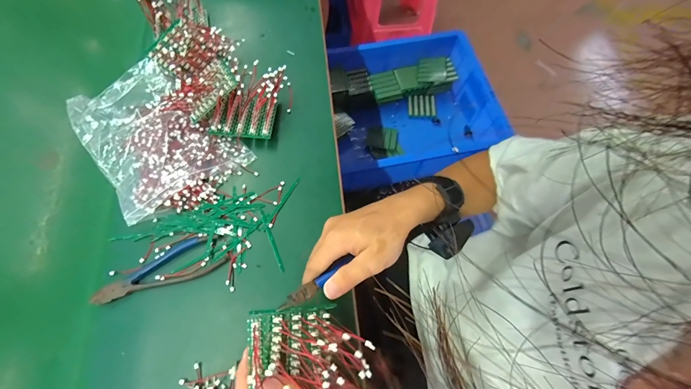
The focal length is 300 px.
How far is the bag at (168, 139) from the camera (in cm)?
41.4
